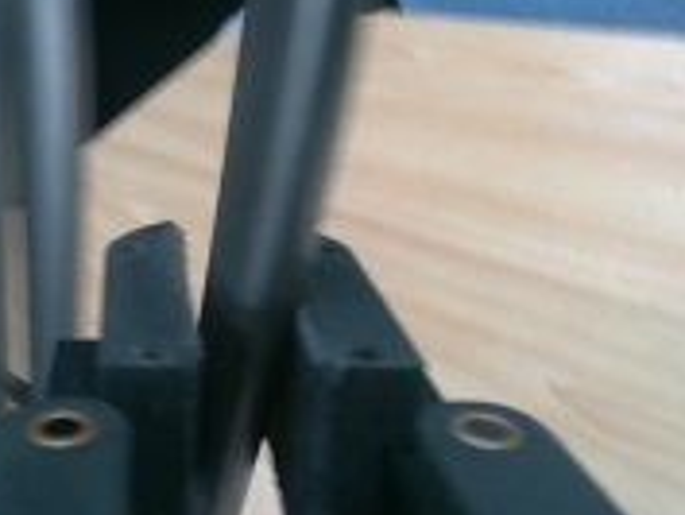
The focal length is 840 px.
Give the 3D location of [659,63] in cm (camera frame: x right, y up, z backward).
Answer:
(14.1, 8.9, -42.7)

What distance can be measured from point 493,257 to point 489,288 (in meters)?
0.017

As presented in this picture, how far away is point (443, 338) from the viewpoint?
33.0cm

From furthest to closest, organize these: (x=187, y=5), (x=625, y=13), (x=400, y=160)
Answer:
1. (x=625, y=13)
2. (x=187, y=5)
3. (x=400, y=160)

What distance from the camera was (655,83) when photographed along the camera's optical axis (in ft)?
1.365

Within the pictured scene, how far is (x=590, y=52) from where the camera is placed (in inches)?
17.63

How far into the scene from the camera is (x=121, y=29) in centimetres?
132.3

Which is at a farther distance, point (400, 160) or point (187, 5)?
point (187, 5)

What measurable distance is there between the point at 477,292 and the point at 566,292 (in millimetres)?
31

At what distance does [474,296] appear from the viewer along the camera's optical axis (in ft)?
1.127

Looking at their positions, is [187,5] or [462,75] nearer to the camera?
[462,75]

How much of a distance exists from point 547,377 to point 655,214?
8.8cm

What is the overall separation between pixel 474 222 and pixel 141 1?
1.113 meters

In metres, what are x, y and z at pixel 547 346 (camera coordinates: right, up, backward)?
(0.069, -0.031, -0.317)

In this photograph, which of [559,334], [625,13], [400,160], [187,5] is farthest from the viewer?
[625,13]

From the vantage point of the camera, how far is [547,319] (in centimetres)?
32.7

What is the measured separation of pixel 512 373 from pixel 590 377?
24mm

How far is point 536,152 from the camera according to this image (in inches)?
15.72

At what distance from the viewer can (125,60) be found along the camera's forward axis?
1.342 metres

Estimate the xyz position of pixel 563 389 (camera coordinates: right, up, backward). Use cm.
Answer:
(7.0, -4.4, -30.3)

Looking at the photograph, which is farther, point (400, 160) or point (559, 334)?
point (400, 160)

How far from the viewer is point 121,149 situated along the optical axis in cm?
49.7

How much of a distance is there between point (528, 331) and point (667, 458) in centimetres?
6.5
